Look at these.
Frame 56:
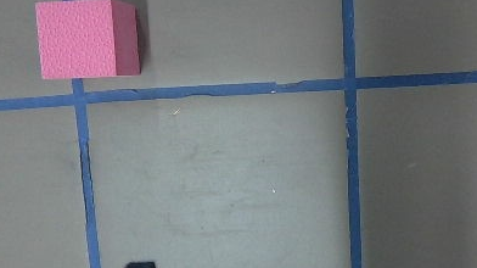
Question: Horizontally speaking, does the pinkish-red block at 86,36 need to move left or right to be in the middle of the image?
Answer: right

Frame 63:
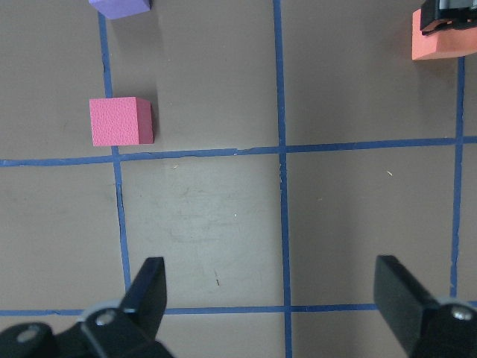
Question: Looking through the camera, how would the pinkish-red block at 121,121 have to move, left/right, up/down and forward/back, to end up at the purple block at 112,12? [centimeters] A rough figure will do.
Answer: 2cm to the left; 15cm up; 2cm forward

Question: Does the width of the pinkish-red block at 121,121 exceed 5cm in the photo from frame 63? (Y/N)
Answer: Y

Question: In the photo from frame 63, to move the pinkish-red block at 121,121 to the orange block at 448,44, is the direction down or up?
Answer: up

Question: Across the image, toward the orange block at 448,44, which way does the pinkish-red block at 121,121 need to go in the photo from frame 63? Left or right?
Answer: right

